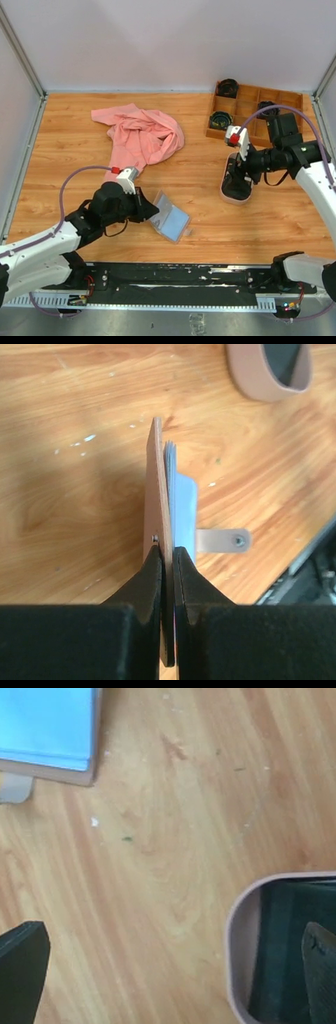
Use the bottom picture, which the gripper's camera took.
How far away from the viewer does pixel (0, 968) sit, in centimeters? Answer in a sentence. Pixel (0, 968) appears at a camera distance of 11.4 cm.
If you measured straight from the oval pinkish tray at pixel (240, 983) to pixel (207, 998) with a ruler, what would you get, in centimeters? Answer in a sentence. Measured point to point, the oval pinkish tray at pixel (240, 983) and pixel (207, 998) are 3.6 cm apart.
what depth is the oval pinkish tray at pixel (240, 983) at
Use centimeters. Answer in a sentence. The distance from the camera to the oval pinkish tray at pixel (240, 983) is 31.1 cm.
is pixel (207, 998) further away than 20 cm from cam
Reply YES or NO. YES.
